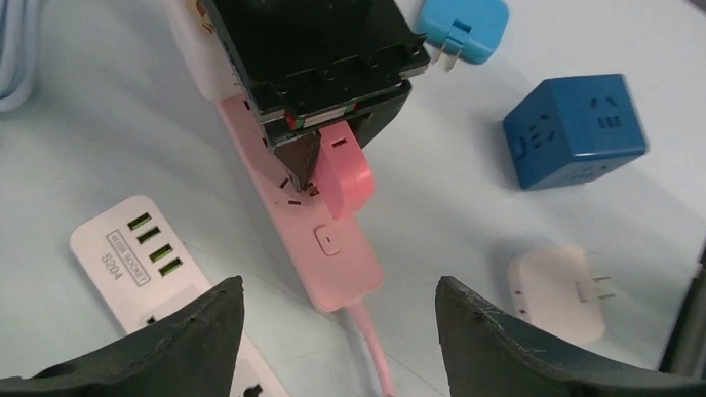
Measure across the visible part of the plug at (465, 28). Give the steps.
Real size ≈ 6.5 cm
Opposite edges: (422, 9), (499, 43)
Size in the image = √((499 − 422)² + (43 − 9)²) = 84 px
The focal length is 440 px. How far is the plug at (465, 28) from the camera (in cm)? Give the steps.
Depth = focal length × real size / size in the image = 440 × 6.5 / 84 = 34.0 cm
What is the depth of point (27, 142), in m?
0.27
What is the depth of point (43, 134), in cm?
27.6
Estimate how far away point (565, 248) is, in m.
0.30
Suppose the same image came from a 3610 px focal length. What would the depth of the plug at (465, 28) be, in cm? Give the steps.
Depth = focal length × real size / size in the image = 3610 × 6.5 / 84 = 279.3 cm
